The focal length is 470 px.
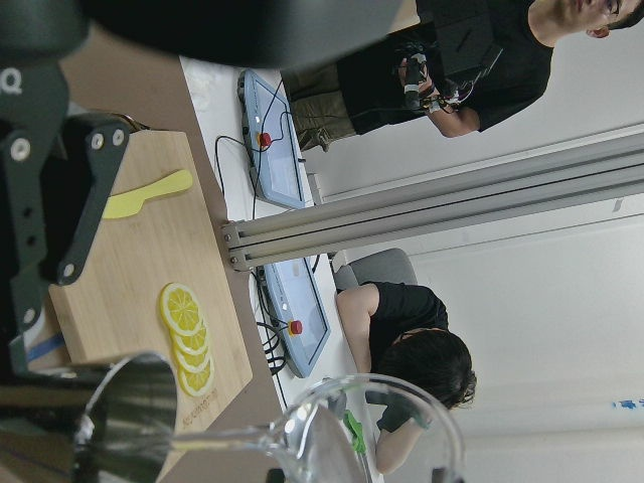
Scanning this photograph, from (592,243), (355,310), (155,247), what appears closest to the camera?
(155,247)

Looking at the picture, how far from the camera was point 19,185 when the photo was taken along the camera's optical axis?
115 mm

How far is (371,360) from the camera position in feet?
4.67

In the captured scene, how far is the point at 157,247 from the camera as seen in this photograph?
48.4cm

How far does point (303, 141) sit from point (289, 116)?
1.570ft

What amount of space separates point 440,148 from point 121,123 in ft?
7.79

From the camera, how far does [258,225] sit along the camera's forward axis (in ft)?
2.03

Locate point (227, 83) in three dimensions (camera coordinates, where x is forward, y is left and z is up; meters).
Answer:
(0.981, 0.201, 0.331)

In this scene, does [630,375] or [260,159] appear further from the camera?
[630,375]

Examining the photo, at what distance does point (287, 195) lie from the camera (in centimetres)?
108.7

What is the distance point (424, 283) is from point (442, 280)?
101 millimetres

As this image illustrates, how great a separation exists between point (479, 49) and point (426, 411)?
3.438 feet

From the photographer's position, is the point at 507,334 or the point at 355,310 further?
the point at 507,334

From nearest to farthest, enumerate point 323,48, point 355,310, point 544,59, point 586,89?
point 323,48
point 355,310
point 544,59
point 586,89

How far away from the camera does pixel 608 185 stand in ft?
1.65

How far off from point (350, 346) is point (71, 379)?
1.31 metres

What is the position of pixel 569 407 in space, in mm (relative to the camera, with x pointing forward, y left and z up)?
(2259, -1196, -814)

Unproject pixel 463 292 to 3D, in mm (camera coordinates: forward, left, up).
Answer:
(2542, -766, -287)

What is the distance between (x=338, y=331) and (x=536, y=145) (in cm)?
153.8

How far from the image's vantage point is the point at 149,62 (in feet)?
1.84

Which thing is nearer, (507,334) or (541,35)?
(541,35)

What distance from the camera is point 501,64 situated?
1440 mm

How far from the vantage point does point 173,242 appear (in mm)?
511
